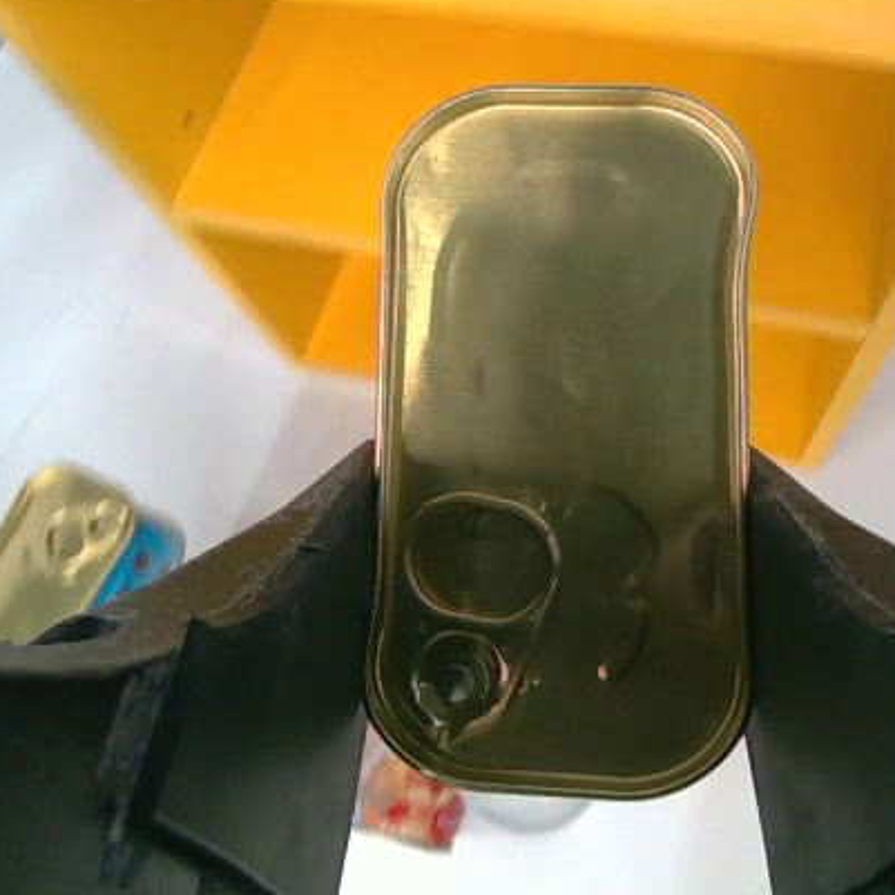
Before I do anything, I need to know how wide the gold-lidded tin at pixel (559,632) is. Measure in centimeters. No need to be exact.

5 cm wide.

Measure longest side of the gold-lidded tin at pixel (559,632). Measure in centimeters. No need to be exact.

I'd put the gold-lidded tin at pixel (559,632) at 10 cm.

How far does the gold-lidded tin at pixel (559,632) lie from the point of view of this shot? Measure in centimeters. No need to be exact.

Its depth is about 12 cm.

